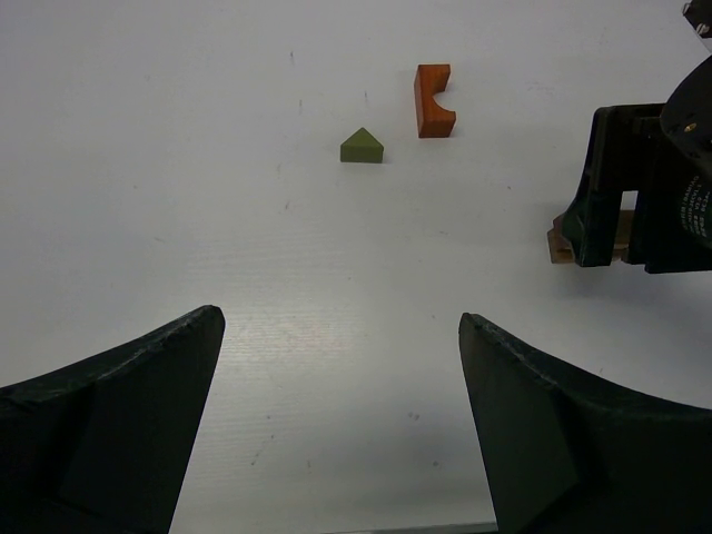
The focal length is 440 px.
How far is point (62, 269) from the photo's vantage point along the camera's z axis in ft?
1.246

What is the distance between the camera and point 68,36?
1.424 ft

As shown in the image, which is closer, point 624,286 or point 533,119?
point 624,286

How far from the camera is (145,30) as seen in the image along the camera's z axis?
17.21 inches

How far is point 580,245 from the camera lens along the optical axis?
0.315 m

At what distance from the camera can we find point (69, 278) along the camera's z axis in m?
0.378

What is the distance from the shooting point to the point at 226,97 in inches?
16.59

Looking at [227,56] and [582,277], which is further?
[227,56]

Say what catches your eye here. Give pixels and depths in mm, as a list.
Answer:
- olive-green triangle (361, 146): 381 mm

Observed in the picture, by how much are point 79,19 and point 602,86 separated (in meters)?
0.532

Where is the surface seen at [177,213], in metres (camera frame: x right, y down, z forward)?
(-0.161, -0.052, 0.393)

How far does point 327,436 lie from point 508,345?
0.276 m

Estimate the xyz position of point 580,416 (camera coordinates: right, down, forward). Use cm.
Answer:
(3.6, 2.3, 6.9)

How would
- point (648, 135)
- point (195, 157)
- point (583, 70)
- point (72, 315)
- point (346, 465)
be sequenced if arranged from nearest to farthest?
point (648, 135), point (346, 465), point (72, 315), point (195, 157), point (583, 70)

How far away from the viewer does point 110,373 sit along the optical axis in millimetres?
88

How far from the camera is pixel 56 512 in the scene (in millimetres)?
73

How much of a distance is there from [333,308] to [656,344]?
0.924 feet

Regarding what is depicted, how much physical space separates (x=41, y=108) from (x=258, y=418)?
0.360 meters
